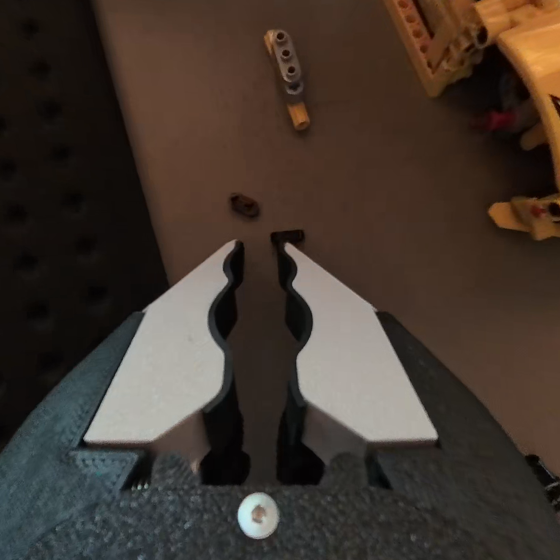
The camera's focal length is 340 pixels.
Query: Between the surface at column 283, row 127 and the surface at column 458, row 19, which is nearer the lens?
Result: the surface at column 458, row 19
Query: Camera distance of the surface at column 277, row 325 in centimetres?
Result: 15.4 centimetres
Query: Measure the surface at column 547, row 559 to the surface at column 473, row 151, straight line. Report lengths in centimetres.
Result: 15.2 centimetres
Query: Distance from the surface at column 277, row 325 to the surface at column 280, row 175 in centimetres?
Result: 7.1 centimetres
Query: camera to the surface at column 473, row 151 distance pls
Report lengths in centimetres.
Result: 15.7 centimetres
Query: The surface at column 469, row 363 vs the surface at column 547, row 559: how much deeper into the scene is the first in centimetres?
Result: 9.8 centimetres
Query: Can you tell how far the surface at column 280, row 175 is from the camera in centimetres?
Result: 16.1 centimetres
